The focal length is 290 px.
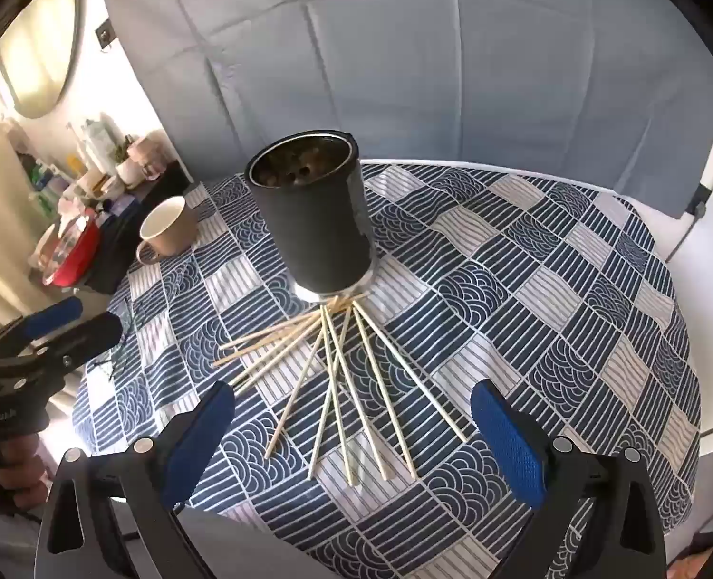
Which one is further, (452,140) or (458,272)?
(452,140)

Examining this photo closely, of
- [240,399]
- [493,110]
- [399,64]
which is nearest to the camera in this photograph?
[240,399]

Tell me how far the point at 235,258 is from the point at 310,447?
29.5cm

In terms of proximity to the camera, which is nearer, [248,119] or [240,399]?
[240,399]

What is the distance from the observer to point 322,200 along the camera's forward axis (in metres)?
0.24

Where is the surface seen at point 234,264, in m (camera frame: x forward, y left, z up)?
(0.409, 0.182, 0.039)

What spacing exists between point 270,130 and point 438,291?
1.370ft

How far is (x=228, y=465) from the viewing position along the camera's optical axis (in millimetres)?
249

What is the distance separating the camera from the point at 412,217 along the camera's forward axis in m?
0.41

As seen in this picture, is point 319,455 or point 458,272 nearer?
point 319,455

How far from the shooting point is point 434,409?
0.26 metres

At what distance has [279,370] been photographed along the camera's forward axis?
0.31m

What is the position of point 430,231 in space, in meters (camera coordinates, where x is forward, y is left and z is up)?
(0.394, -0.103, 0.081)

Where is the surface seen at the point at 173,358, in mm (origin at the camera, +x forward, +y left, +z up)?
(328, 245, -90)

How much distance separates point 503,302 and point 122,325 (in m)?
0.57

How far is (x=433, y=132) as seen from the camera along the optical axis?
0.43 m

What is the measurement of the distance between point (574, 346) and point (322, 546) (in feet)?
1.14

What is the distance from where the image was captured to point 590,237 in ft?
1.16

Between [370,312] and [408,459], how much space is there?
168mm

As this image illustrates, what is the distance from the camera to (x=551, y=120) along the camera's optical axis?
339mm

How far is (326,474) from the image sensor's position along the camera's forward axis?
0.24m

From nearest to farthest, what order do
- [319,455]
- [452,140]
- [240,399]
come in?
[319,455], [240,399], [452,140]

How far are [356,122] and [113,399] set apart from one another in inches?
23.31
